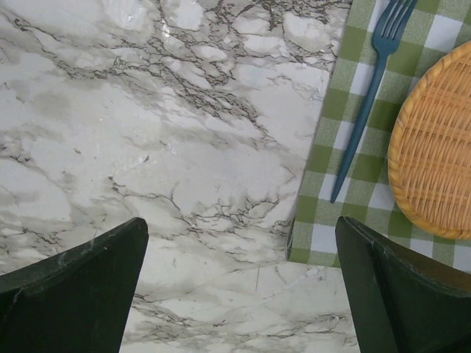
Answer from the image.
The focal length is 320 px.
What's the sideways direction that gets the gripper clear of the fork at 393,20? left
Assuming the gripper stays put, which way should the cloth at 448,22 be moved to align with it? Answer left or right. left
